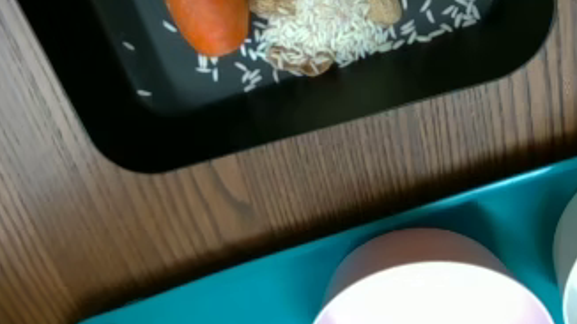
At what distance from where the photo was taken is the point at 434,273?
1.005ft

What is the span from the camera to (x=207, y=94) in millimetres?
266

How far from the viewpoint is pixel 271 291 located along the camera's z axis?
0.321m

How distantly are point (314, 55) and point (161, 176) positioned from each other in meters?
0.101

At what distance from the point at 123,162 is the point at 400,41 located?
5.09 inches

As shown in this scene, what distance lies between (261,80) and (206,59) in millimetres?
26

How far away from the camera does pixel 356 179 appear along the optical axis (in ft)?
0.943

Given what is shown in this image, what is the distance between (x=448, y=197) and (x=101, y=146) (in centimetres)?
16.1

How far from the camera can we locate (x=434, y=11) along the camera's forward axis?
9.54 inches

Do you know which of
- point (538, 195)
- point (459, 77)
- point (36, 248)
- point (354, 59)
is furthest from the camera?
point (36, 248)

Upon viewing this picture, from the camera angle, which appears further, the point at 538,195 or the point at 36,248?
the point at 36,248

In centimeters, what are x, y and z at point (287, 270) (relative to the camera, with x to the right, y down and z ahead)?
(-0.1, 5.8, 31.3)

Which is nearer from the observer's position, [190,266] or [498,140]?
[498,140]

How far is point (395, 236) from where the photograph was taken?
0.934 feet

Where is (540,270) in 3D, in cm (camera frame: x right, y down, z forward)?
(13.4, 5.7, 30.7)

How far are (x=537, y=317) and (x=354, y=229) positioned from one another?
0.093 meters

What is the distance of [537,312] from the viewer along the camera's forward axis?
0.860 feet

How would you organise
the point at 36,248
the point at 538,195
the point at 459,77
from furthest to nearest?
the point at 36,248 → the point at 538,195 → the point at 459,77

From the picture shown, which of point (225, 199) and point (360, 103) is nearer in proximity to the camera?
point (360, 103)

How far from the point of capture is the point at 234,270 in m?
0.306

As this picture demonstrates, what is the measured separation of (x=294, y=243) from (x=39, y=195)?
137 millimetres

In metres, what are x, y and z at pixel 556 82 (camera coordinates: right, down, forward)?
(0.121, -0.036, 0.259)

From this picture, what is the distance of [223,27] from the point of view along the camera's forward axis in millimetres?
227
